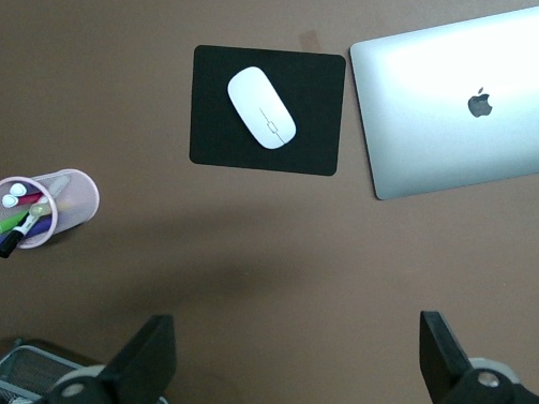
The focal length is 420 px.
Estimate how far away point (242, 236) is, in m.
0.59
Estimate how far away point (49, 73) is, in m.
0.58
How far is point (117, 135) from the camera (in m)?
0.58
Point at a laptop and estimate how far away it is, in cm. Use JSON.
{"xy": [488, 99], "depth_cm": 53.6}
